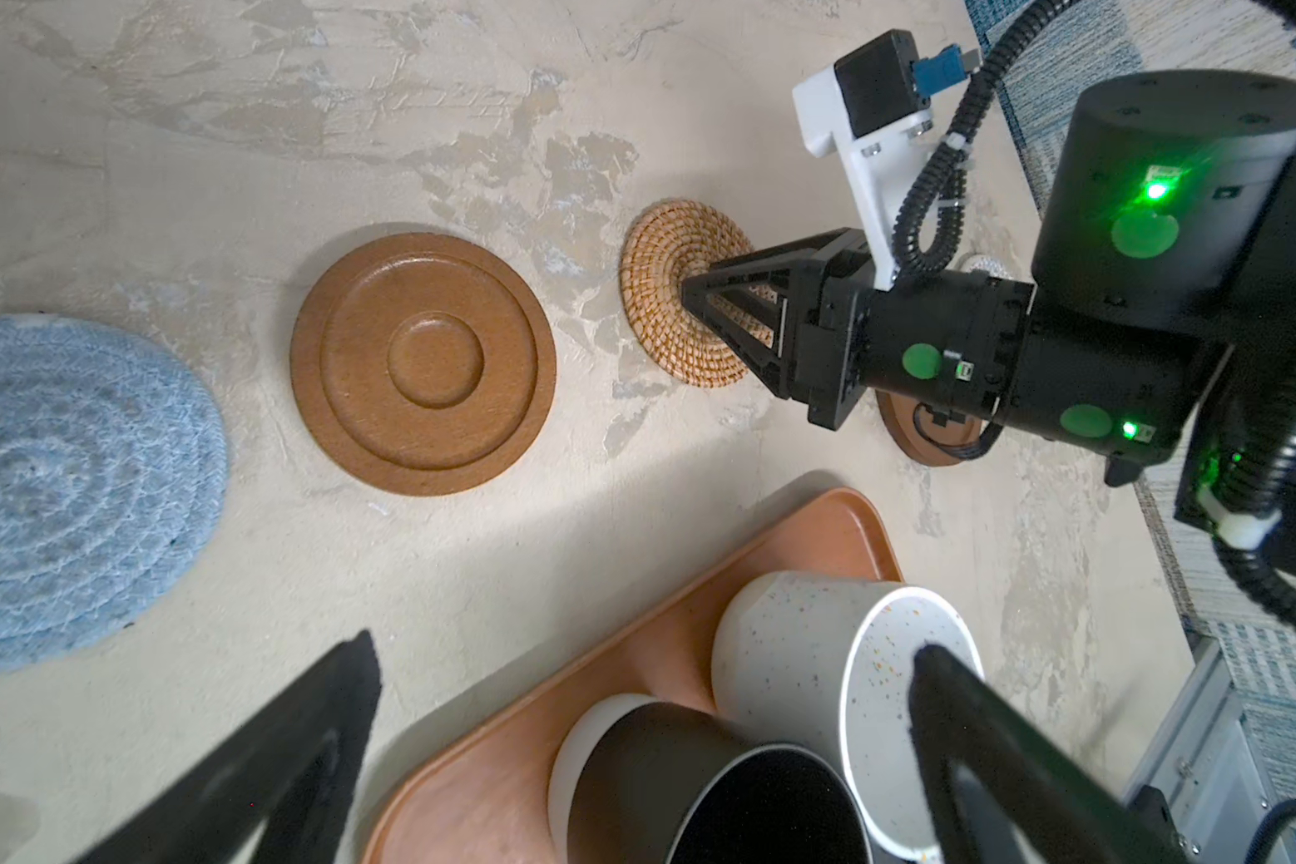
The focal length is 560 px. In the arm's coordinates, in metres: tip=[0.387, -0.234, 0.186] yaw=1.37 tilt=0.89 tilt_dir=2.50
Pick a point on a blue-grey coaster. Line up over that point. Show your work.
Blue-grey coaster: pixel (49, 431)
Going straight down, the gripper lands at: (447, 602)
Offset right in the picture: about -0.134 m
Offset up in the picture: about 0.054 m
Picture right, in the arm's axes = (cos(yaw), sin(yaw)) = (cos(1.37), sin(1.37)) = (0.199, 0.980)
Picture up, in the arm's axes = (-sin(yaw), cos(yaw)) = (-0.980, 0.199)
Move = offset right * picture right + offset up * picture up = -0.134 * (0.199, 0.980) + 0.054 * (-0.980, 0.199) = (-0.080, -0.121) m
New position = tip + move = (0.387, -0.234) + (-0.080, -0.121) = (0.307, -0.355) m
Length of the move = sqrt((-0.080)^2 + (-0.121)^2) = 0.145 m
Lined up before the move (within 0.02 m)? 0.145 >= 0.02, so no
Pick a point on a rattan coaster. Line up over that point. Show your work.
Rattan coaster: pixel (681, 237)
Going straight down, the gripper lands at: (447, 602)
Offset right in the picture: about 0.113 m
Offset up in the picture: about 0.183 m
Picture right, in the arm's axes = (cos(yaw), sin(yaw)) = (cos(1.37), sin(1.37)) = (0.199, 0.980)
Picture up, in the arm's axes = (-sin(yaw), cos(yaw)) = (-0.980, 0.199)
Move = offset right * picture right + offset up * picture up = 0.113 * (0.199, 0.980) + 0.183 * (-0.980, 0.199) = (-0.157, 0.147) m
New position = tip + move = (0.387, -0.234) + (-0.157, 0.147) = (0.230, -0.087) m
Length of the move = sqrt((-0.157)^2 + 0.147^2) = 0.215 m
Lined up before the move (within 0.02 m)? 0.215 >= 0.02, so no
